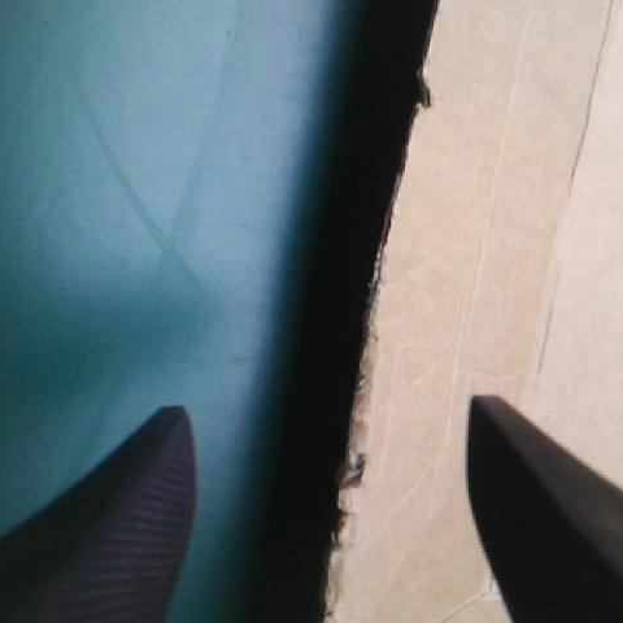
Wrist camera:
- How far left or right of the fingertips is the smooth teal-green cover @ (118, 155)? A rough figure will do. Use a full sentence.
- I need to move sideways to line up with the smooth teal-green cover, and the move is 2 inches left.
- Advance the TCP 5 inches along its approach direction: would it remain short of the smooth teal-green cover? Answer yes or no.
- No
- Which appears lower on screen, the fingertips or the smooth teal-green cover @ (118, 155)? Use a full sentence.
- The fingertips are lower in the frame.
